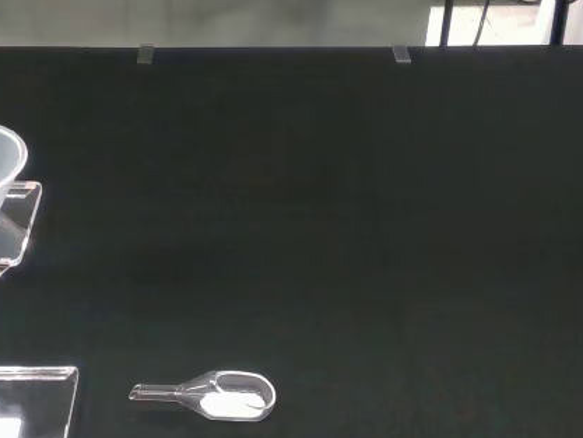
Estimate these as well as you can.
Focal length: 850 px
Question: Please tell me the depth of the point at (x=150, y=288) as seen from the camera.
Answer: Roughly 0.715 meters.

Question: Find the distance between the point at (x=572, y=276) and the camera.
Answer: It's about 0.755 meters away.

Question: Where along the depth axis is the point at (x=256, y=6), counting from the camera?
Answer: 1.394 meters from the camera.

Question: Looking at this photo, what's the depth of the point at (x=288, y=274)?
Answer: Close to 0.737 meters.

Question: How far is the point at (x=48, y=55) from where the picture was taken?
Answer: I'd say 1.027 meters.

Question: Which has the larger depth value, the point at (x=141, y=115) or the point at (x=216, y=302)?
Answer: The point at (x=141, y=115), it's more distant.

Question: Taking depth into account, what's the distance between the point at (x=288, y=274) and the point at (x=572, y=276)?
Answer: My estimate is 0.246 meters.

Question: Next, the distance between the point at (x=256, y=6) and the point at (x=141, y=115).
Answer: ~0.528 meters

